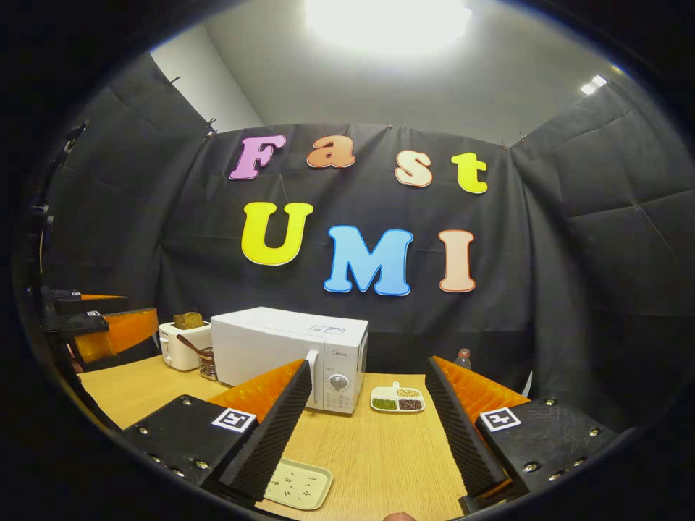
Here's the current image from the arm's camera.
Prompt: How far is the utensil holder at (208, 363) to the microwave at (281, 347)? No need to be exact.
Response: approx 29 cm

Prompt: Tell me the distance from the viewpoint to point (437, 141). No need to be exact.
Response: About 99 cm from the camera.

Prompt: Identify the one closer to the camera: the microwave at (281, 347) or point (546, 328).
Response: The microwave at (281, 347).

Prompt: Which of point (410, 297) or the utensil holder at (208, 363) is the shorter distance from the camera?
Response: The utensil holder at (208, 363) is closer to the camera.

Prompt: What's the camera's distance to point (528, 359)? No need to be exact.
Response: 69 cm or so.

